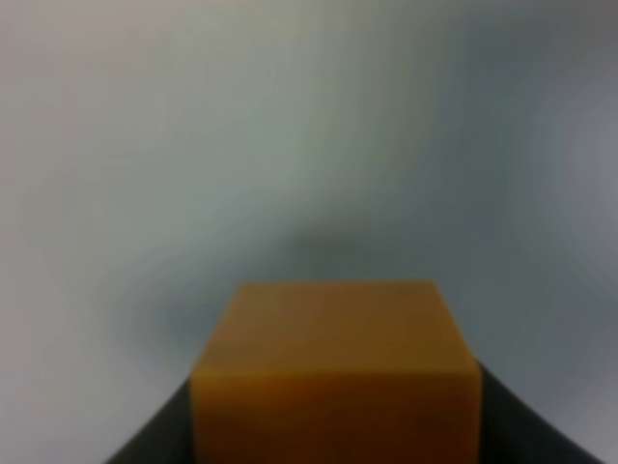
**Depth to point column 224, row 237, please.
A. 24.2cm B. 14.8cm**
B

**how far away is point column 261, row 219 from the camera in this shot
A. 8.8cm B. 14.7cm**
B

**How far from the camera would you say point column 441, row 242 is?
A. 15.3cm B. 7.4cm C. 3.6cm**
A

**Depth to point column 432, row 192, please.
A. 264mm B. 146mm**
B

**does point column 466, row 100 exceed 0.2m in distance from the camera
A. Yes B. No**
B

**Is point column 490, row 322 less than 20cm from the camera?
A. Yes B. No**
A

